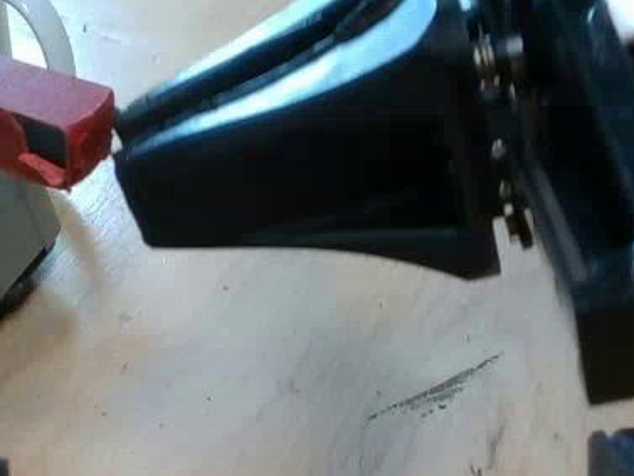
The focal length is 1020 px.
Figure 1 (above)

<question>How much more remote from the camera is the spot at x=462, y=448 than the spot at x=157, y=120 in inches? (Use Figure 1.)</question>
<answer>5.5 inches farther.</answer>
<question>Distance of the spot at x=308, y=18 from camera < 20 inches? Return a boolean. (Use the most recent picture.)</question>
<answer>True</answer>
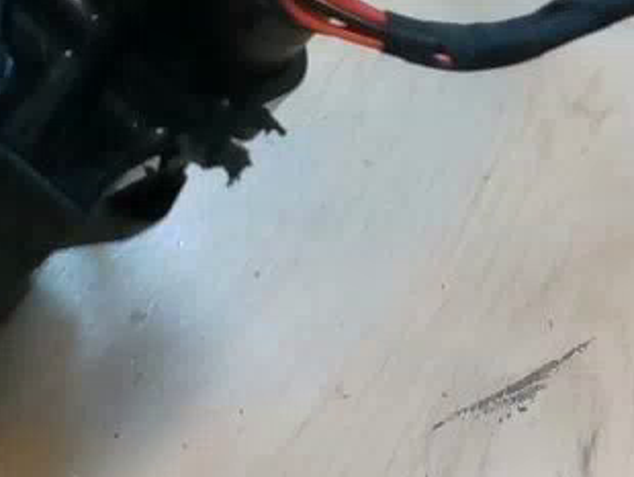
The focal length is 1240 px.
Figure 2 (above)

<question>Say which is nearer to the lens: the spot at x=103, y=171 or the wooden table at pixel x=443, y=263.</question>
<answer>That's the spot at x=103, y=171.</answer>
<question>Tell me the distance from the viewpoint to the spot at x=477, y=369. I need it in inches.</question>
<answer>15.0 inches from the camera.</answer>
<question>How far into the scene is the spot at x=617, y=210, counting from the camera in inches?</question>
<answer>17.5 inches or so.</answer>
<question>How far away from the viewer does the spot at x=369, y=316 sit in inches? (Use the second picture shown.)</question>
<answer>Approximately 15.6 inches.</answer>
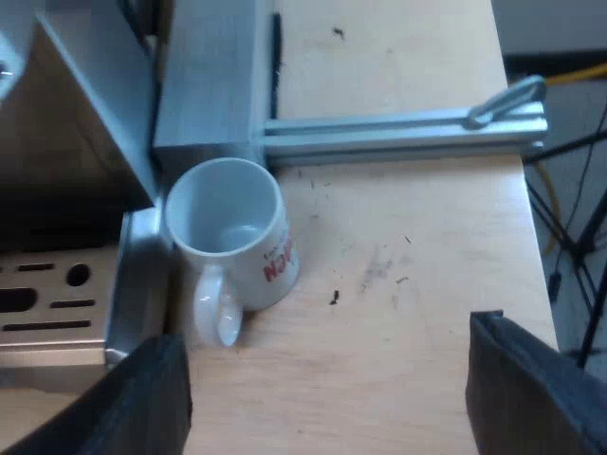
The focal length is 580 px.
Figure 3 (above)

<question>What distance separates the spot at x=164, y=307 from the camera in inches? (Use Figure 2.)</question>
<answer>Somewhere near 15.7 inches.</answer>
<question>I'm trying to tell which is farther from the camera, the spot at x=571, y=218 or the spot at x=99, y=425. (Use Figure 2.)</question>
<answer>Farther: the spot at x=571, y=218</answer>
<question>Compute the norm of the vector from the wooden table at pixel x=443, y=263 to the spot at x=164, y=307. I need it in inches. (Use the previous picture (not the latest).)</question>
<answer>Just about 3.7 inches.</answer>
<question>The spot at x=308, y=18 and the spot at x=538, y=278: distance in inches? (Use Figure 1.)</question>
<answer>I'd say 9.6 inches.</answer>
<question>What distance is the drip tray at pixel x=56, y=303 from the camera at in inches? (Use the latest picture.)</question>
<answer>The drip tray at pixel x=56, y=303 sits about 16.7 inches away.</answer>
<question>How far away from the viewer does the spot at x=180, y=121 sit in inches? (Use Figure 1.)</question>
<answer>The spot at x=180, y=121 sits about 7.9 inches away.</answer>
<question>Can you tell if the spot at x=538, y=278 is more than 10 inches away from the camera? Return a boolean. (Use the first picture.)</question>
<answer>True</answer>
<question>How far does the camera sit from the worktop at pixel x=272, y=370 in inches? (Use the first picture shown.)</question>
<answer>The depth is 14.5 inches.</answer>
